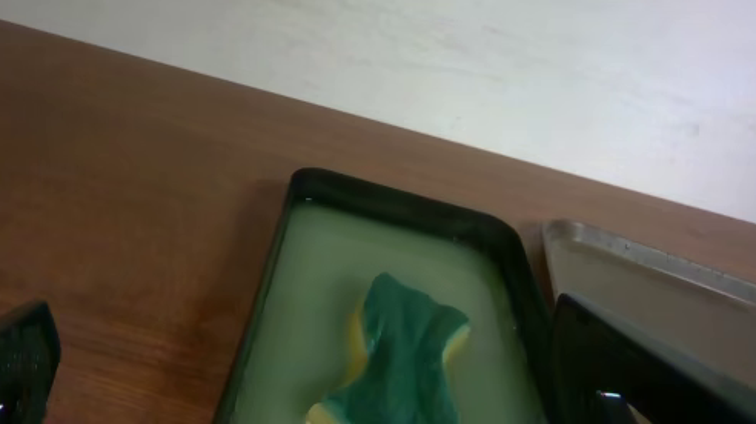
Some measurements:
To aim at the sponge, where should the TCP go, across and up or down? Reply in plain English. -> Go 0.060m to the right and 0.156m down.
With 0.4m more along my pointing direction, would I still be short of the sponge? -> no
